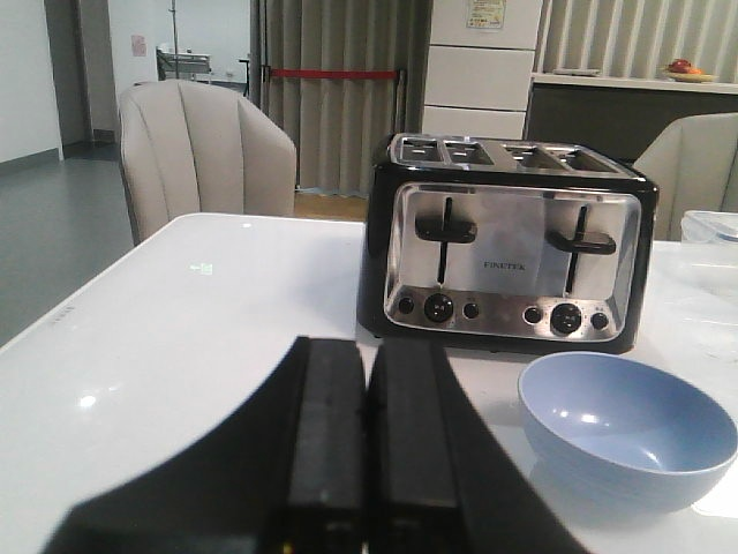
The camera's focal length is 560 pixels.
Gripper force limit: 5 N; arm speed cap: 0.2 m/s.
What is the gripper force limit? The gripper force limit is 5 N.
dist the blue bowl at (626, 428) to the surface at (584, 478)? approximately 0.111 m
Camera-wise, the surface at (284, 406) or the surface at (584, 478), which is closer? the surface at (284, 406)
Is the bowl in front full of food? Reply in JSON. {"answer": "no"}
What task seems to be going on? A robot gripper seems to be working with a toaster and a bowl on a table.
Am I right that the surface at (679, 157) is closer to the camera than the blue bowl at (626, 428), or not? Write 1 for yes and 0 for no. 0
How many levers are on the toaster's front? Two levers
